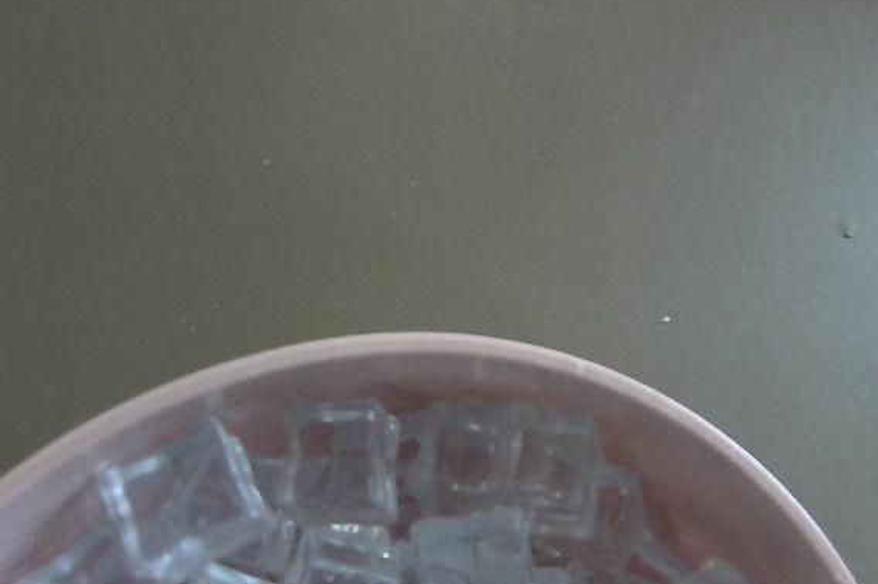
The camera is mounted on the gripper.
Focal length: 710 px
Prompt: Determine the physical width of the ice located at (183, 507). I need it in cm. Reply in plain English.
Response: The real-world width of the ice located at (183, 507) is close to 2.8 centimetres.

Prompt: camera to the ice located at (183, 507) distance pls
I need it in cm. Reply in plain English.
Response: Relative to the camera, the ice located at (183, 507) sits at a depth of 13.7 centimetres.

